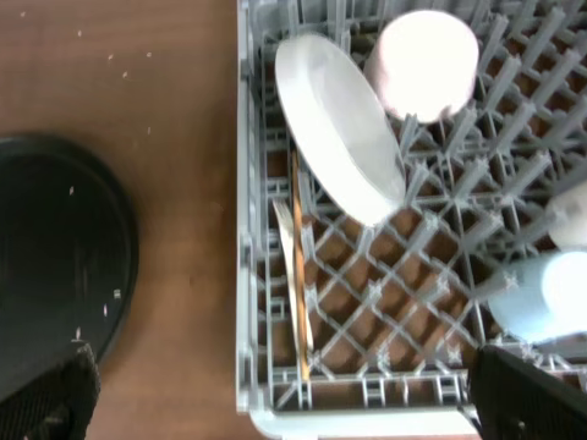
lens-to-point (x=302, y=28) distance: 52.4 centimeters
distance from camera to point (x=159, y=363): 40.6 centimeters
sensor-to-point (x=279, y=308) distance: 40.5 centimeters
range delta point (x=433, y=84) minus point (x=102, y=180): -8.8 centimeters
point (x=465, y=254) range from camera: 39.9 centimeters
